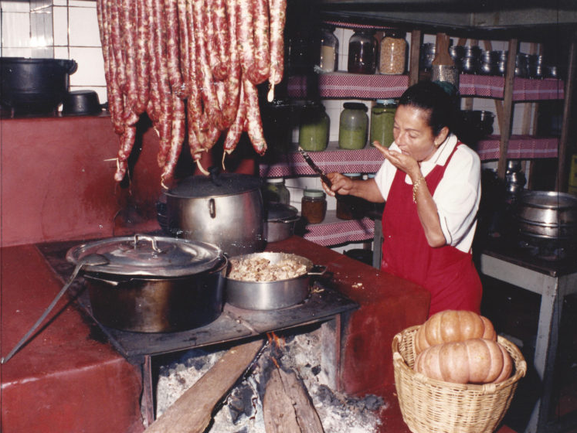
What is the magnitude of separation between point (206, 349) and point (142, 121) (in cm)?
157

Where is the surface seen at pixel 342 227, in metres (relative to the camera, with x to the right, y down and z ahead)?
(0.50, 0.10, 4.68)

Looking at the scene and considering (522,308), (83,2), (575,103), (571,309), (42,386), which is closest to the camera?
(42,386)

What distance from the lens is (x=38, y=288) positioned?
2341 millimetres

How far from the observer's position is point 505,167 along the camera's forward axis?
18.3 ft

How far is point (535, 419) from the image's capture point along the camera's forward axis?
10.5ft

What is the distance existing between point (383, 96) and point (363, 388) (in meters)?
3.10

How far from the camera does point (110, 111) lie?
2.95 meters

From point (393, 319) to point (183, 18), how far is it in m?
1.57

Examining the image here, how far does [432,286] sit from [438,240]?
34 cm

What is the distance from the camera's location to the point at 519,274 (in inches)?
126

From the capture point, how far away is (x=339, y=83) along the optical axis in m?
4.36

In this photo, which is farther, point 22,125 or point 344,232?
point 344,232

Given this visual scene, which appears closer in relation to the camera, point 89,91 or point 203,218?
point 203,218

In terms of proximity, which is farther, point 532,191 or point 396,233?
point 532,191

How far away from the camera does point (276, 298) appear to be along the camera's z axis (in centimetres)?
200

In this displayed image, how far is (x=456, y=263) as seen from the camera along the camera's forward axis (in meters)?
2.76

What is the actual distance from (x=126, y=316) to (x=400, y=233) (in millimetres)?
1721

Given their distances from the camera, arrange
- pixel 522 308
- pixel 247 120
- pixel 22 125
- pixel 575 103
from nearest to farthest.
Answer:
1. pixel 247 120
2. pixel 22 125
3. pixel 522 308
4. pixel 575 103

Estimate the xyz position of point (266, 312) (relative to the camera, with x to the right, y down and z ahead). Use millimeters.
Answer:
(-87, 388, 2043)

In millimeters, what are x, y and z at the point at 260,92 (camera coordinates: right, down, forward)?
(-247, -1103, 4504)

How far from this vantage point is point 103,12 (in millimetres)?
2537

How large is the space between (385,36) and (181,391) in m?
3.75
